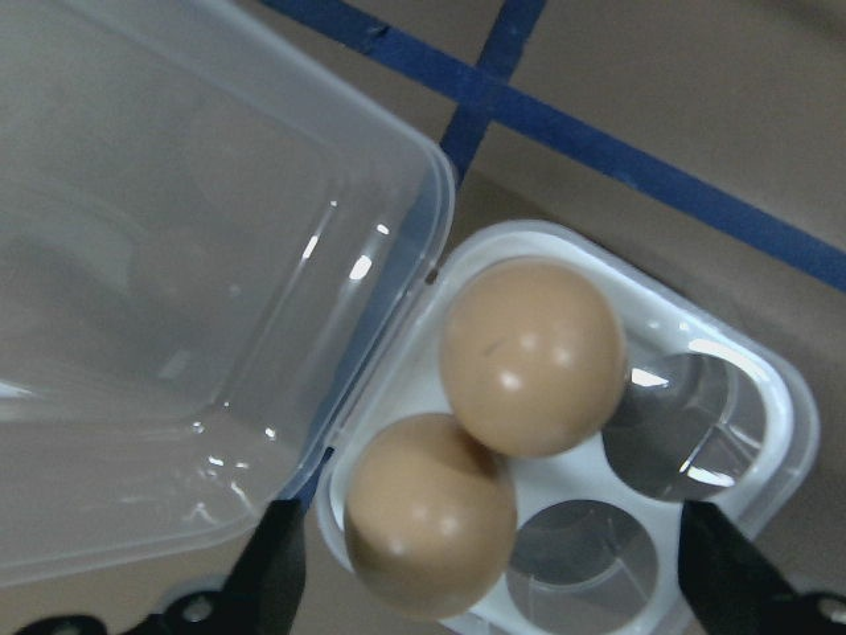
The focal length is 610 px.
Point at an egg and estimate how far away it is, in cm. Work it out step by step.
Pixel: (430, 508)
Opposite edges: (358, 458), (497, 578)
Size in the image = √((497 − 358)² + (578 − 458)²) = 184 px
Real size ≈ 4.2 cm
Distance = focal length × real size / size in the image = 610 × 4.2 / 184 = 13.9 cm
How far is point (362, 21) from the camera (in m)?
0.164
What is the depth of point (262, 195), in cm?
17.3
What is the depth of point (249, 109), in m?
0.169
